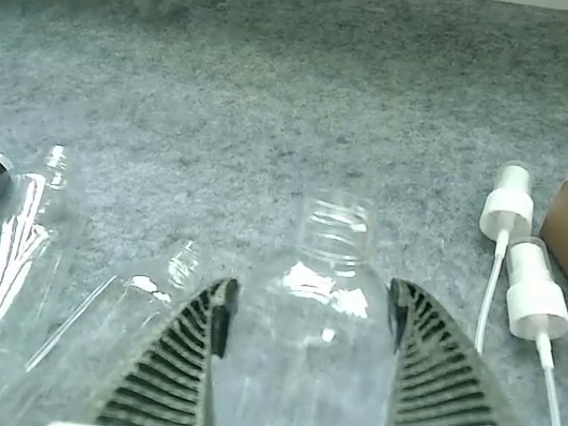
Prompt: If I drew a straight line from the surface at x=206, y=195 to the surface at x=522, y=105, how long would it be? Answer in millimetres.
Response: 201 millimeters.

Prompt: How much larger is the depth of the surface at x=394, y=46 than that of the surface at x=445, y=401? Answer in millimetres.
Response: 252 millimeters.

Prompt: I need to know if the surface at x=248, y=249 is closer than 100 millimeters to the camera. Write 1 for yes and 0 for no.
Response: 0

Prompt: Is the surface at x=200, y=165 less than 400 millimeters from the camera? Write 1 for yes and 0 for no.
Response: 1

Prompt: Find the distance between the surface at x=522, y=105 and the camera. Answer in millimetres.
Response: 291 millimeters.

